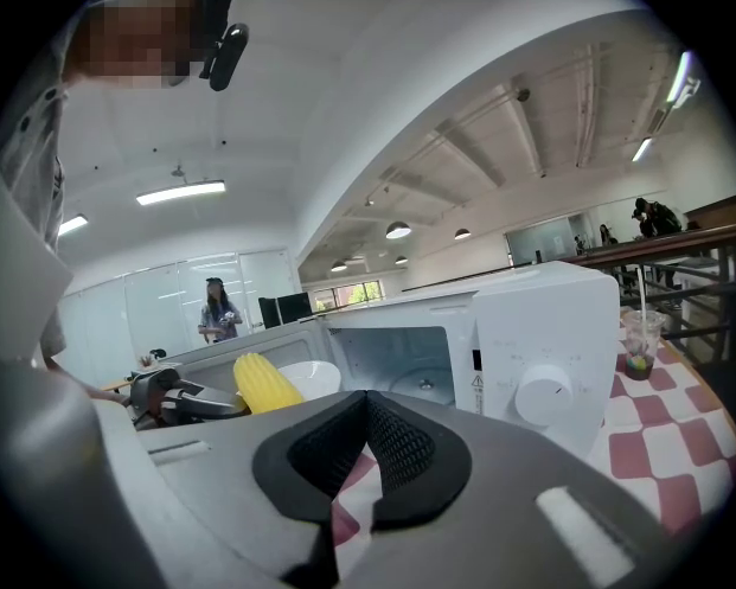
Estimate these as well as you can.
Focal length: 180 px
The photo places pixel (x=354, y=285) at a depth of 5.15 metres.
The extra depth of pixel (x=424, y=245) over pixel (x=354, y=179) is 4.06 metres.
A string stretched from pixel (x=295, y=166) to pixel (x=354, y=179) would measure 1.91 metres.
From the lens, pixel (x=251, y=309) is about 2.90 metres away.
